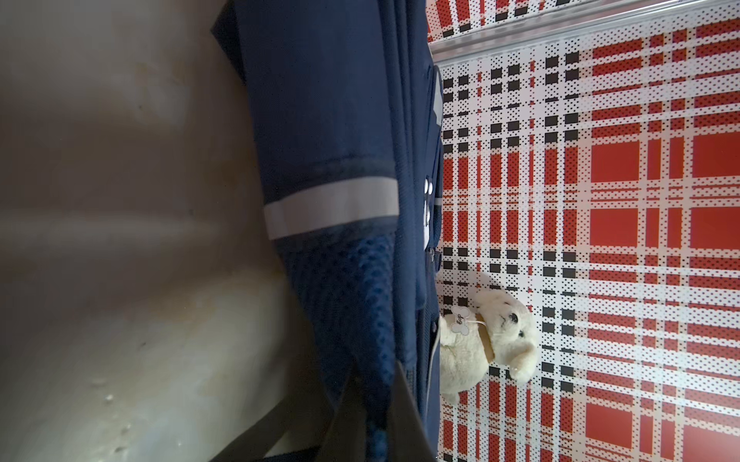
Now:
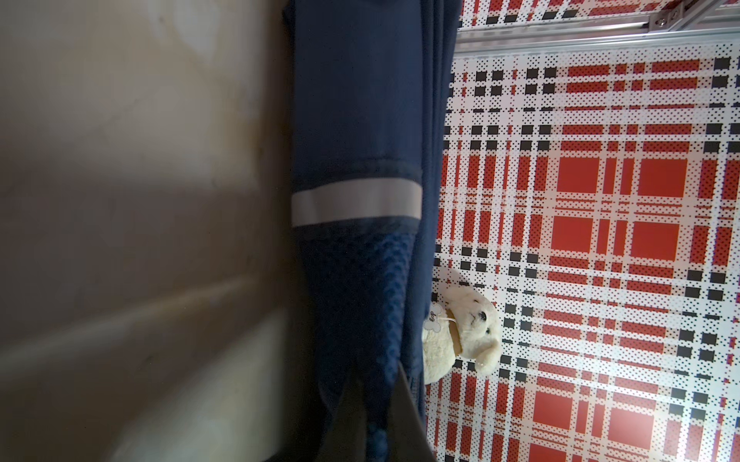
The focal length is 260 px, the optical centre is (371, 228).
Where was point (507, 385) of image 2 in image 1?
[552, 395]
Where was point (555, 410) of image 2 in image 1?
[612, 425]
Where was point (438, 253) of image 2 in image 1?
[465, 257]
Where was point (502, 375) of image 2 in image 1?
[545, 385]
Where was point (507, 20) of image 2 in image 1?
[517, 13]
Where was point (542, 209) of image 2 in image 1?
[576, 203]
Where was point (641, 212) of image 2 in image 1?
[700, 197]
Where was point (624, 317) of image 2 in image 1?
[689, 318]
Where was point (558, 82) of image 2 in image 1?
[582, 66]
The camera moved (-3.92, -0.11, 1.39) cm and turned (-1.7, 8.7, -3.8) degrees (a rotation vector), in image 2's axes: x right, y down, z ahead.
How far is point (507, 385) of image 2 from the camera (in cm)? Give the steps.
In image 1: (552, 395)
Lens distortion: small, but non-square pixels can throw off triangulation
Estimated depth ≈ 58.5 cm
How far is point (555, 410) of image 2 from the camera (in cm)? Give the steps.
In image 1: (612, 425)
Lens distortion: small, but non-square pixels can throw off triangulation
Estimated depth ≈ 56.1 cm
